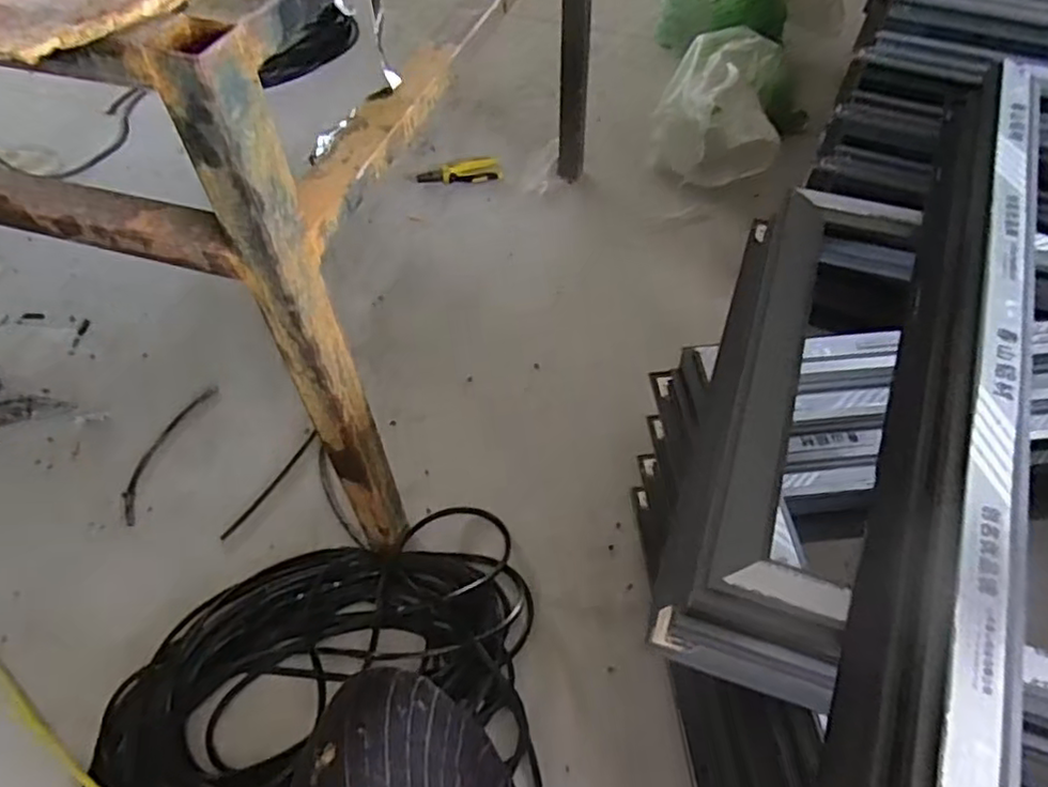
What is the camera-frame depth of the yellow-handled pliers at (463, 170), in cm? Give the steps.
Opposite edges: (415, 176), (500, 167)
Actual size across the line of sight ≈ 19.3 cm
Size in pixels = √((500 − 415)² + (176 − 167)²) = 85 px
Focal length ≈ 690 px
Distance = focal length × actual size ÷ size in pixels = 690 × 19.3 ÷ 85 = 156.7 cm
